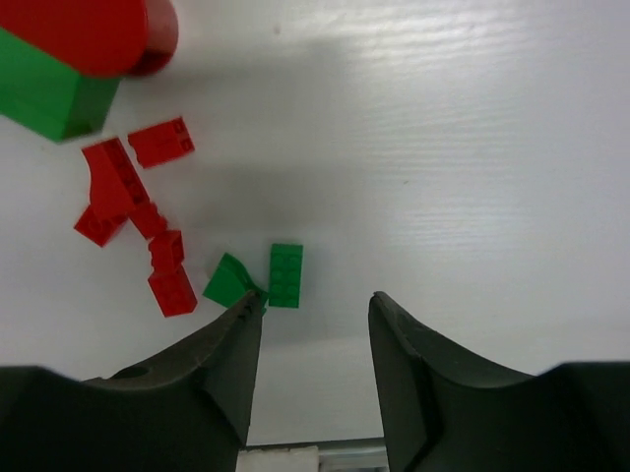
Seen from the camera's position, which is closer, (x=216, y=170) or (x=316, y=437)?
(x=216, y=170)

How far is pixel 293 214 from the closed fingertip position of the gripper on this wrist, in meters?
0.053

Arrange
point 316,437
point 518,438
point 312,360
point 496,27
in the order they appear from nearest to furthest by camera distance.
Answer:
point 518,438 → point 496,27 → point 312,360 → point 316,437

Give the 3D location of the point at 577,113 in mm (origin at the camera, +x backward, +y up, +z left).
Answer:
(-170, 56, -114)

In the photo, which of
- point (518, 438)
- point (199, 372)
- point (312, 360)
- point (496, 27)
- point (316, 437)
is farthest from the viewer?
point (316, 437)

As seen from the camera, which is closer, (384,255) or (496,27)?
(496,27)

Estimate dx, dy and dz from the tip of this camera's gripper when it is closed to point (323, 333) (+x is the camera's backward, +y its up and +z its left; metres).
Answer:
(-0.067, -0.030, -0.004)

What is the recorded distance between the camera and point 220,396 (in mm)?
76

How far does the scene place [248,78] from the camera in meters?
0.163

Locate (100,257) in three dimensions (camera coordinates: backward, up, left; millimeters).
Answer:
(-196, -9, 111)

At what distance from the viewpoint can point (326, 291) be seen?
0.205 metres

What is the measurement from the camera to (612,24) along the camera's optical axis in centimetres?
15.6

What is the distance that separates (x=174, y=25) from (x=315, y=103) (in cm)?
6.3

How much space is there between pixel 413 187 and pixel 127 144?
132 mm

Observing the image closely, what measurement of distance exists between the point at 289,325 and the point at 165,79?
0.444 feet

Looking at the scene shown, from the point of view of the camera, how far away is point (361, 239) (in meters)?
0.193

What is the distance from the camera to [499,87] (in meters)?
0.165

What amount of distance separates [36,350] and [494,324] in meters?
0.259

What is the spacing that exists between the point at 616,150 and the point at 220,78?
0.182m

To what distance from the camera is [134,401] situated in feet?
0.145

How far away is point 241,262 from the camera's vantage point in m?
0.197

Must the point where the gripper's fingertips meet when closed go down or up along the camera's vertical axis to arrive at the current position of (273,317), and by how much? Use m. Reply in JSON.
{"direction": "down", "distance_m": 0.020}

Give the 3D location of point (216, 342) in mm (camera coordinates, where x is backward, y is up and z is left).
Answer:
(-92, -25, 25)

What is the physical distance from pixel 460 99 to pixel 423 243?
0.226 feet

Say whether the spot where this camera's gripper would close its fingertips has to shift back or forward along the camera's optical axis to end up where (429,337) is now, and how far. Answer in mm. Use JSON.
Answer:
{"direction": "back", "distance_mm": 54}

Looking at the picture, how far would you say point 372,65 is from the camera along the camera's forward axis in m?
0.161

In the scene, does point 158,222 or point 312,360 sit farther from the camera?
point 312,360
